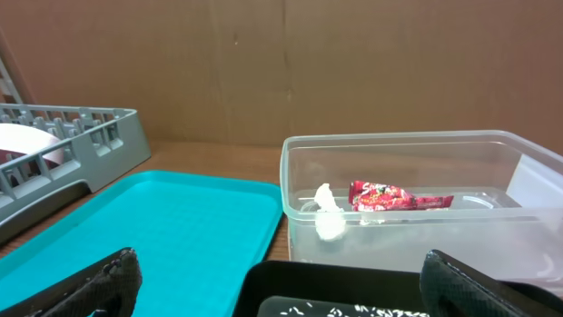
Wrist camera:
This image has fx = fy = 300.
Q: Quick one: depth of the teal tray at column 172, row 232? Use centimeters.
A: approx. 40.2cm
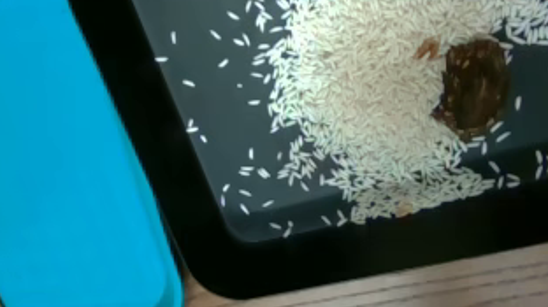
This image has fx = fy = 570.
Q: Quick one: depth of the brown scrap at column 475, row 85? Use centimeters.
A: approx. 24.9cm
